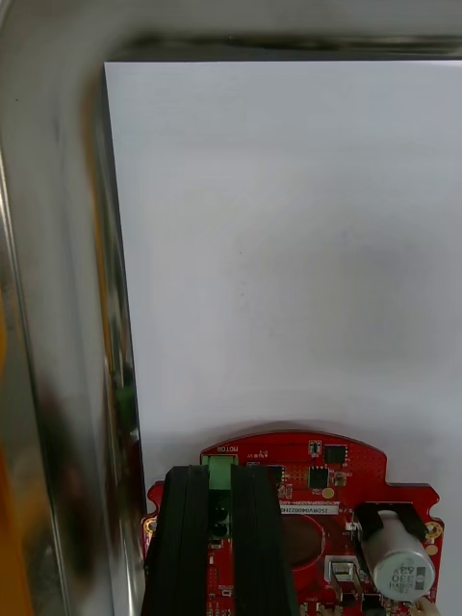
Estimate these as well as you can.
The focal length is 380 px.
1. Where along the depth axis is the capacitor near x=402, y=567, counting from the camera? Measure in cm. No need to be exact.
Around 10 centimetres.
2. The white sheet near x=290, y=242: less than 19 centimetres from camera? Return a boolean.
True
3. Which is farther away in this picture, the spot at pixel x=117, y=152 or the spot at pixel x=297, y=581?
The spot at pixel x=297, y=581.
